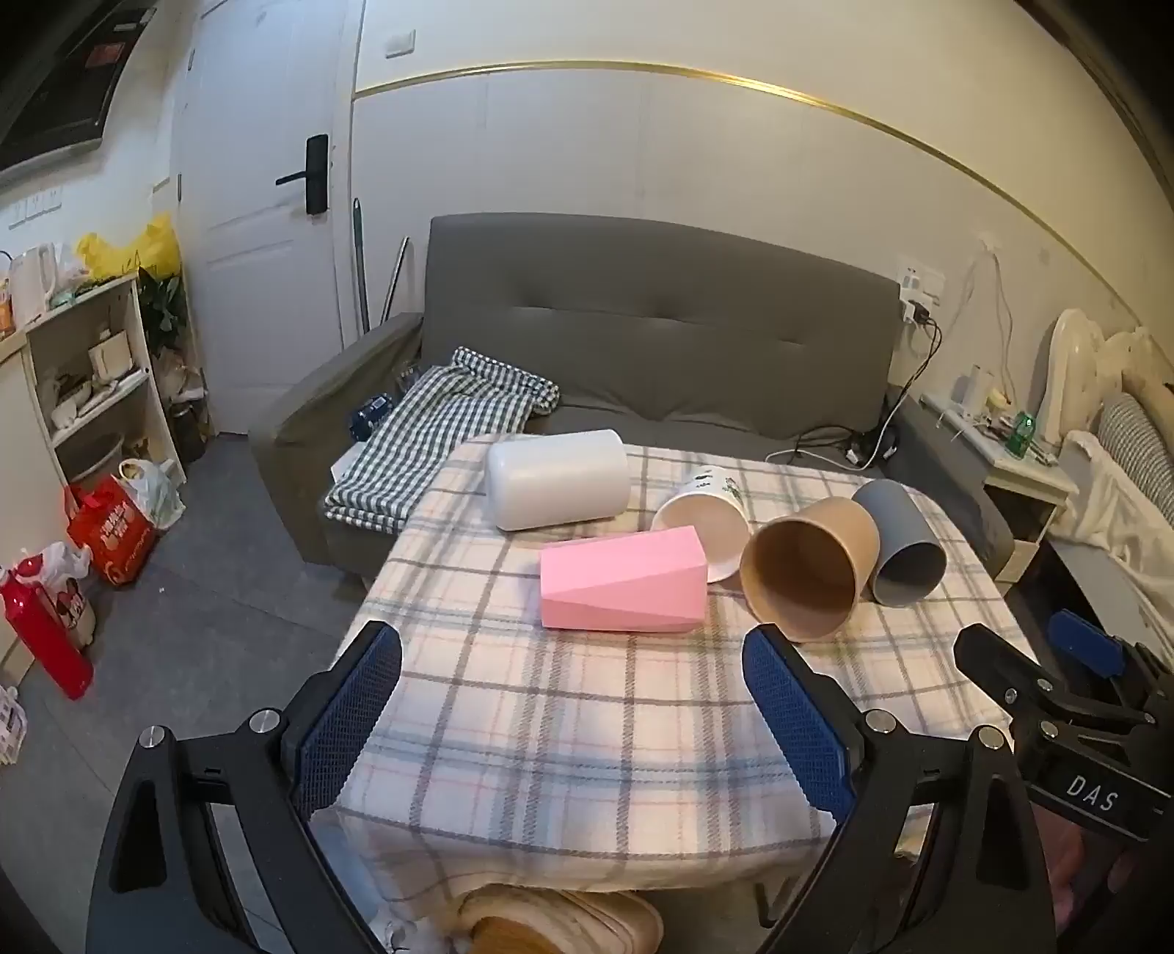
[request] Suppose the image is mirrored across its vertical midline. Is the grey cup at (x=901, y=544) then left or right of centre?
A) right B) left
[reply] B) left
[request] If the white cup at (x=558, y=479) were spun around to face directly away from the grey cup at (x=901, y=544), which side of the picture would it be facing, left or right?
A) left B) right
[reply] A) left
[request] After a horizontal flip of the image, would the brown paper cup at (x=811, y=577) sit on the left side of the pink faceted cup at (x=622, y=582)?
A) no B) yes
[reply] B) yes
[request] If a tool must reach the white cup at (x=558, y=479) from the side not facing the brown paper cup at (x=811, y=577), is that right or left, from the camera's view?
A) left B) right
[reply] A) left
